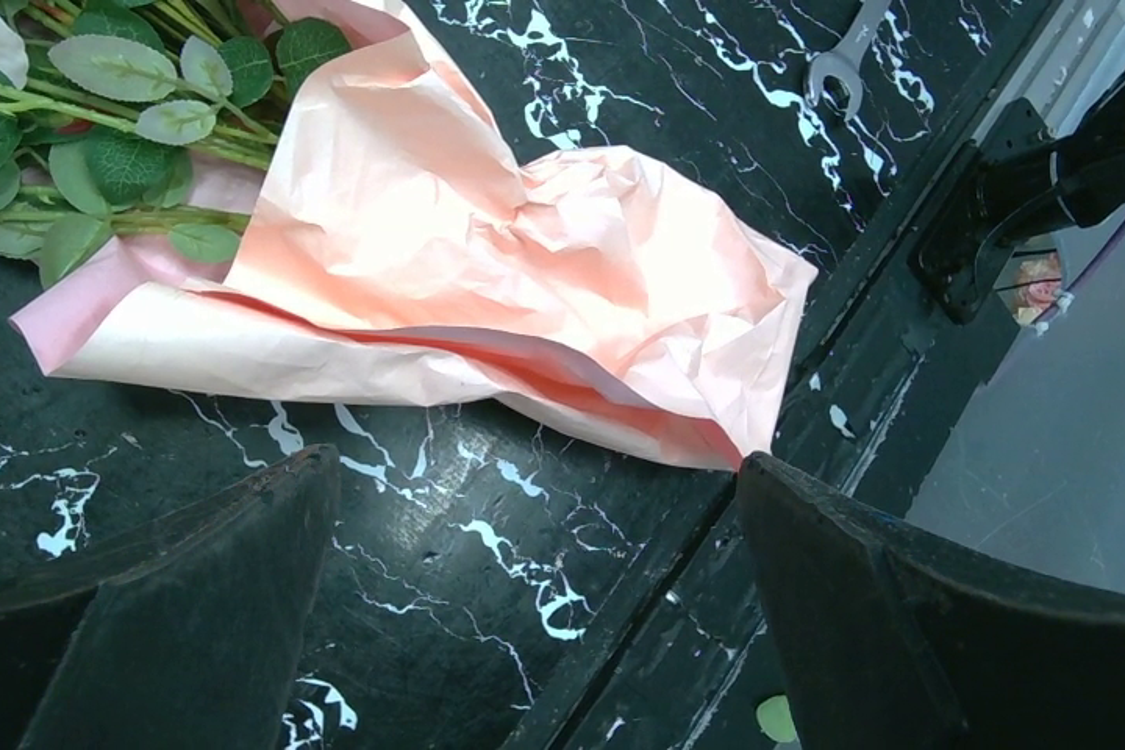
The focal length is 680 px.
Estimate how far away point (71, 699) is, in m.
0.067
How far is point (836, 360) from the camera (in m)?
0.452
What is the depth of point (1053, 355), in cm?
53.8
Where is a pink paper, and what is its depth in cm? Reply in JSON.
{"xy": [560, 285], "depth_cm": 31.3}
